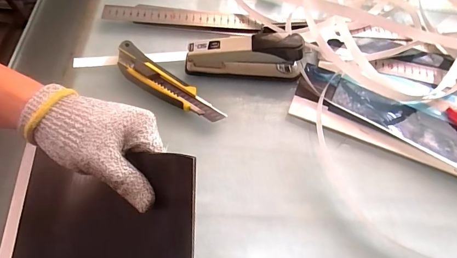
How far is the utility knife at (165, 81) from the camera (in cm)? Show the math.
Opposite edges: (118, 47), (220, 120)
True size across the line of sight ~ 16.0 cm
Apparent size = sqrt((220 - 118)**2 + (120 - 47)**2) = 125 px
Focal length ~ 320 px
Depth = focal length * true size / apparent size = 320 * 16.0 / 125 = 41.0 cm
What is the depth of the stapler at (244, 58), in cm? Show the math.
Opposite edges: (186, 54), (303, 57)
True size across the line of sight ~ 15.0 cm
Apparent size = sqrt((303 - 186)**2 + (57 - 54)**2) = 117 px
Depth = focal length * true size / apparent size = 320 * 15.0 / 117 = 41.0 cm
